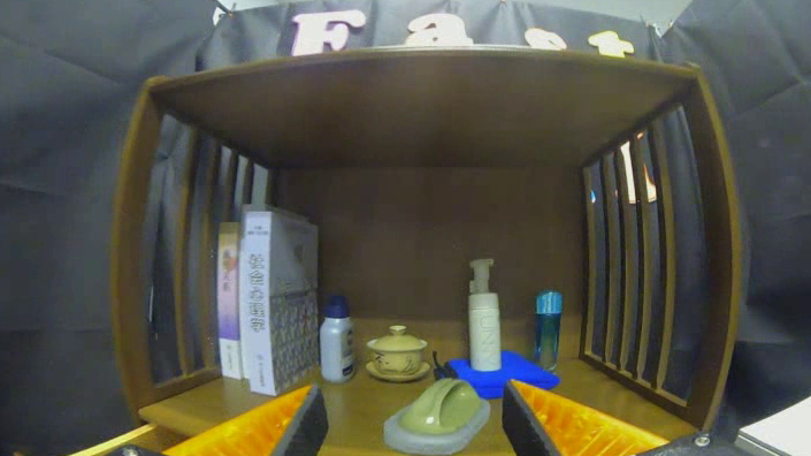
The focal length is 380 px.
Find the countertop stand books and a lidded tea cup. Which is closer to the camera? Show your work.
Countertop stand books: at (269, 299), depth ≈ 39.7 cm
Lidded tea cup: at (397, 355), depth ≈ 46.3 cm
Depths: 39.7 < 46.3
Closer to the camera: countertop stand books
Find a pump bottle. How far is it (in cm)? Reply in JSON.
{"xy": [484, 323], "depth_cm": 50.0}
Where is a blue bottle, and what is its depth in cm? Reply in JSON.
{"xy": [546, 329], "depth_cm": 47.8}
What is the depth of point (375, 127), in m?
0.443
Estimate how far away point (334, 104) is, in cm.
37.6
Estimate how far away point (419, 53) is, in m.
0.285
